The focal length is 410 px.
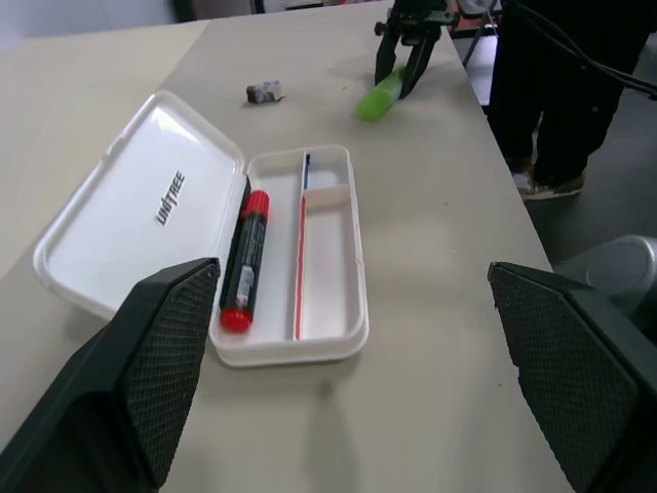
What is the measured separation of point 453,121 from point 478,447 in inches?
11.50

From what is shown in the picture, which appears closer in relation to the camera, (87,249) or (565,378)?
(565,378)

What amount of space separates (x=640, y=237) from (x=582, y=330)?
0.39 m

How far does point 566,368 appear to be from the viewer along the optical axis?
7.1 centimetres

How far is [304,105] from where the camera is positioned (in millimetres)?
437

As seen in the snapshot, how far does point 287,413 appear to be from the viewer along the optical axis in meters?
0.19

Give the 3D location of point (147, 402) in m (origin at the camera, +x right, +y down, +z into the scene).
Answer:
(-0.028, 0.024, 0.063)

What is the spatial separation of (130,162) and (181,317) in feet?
0.64

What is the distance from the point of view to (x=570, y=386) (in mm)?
70

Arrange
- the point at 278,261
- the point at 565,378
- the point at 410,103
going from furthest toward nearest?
the point at 410,103
the point at 278,261
the point at 565,378

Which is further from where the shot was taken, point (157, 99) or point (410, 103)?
point (410, 103)

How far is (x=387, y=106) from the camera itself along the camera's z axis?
403 mm

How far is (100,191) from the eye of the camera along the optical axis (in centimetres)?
20.9

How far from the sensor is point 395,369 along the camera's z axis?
202mm

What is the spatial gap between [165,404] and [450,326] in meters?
0.17

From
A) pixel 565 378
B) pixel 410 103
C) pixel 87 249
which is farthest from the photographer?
pixel 410 103

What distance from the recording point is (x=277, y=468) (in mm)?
176

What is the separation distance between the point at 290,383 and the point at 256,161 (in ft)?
0.67

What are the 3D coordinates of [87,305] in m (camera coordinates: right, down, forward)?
(-0.111, 0.026, 0.185)

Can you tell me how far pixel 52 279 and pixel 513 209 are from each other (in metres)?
0.27

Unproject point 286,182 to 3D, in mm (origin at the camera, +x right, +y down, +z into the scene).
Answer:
(-33, -54, 328)

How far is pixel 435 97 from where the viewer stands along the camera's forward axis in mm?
415
